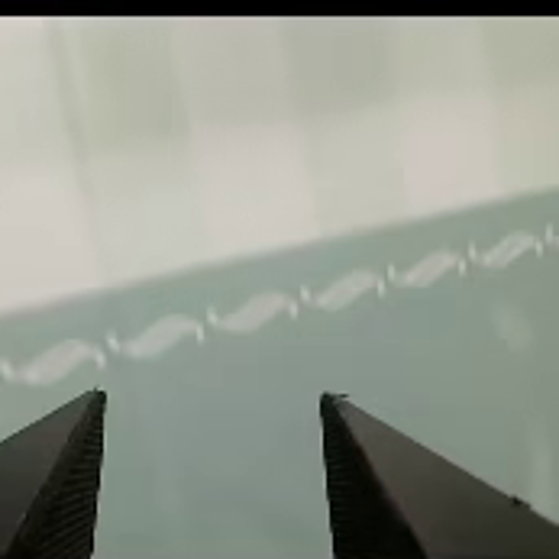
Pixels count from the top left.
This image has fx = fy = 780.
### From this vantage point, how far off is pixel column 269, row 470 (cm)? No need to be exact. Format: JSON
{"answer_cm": 27}

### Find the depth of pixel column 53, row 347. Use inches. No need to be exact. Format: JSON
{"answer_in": 9}

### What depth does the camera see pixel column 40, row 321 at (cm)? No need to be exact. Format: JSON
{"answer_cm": 24}

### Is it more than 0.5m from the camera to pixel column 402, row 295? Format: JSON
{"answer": false}

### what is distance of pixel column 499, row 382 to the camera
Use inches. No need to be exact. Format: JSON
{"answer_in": 12}

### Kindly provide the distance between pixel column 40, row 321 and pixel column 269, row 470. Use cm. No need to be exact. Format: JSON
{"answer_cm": 9}

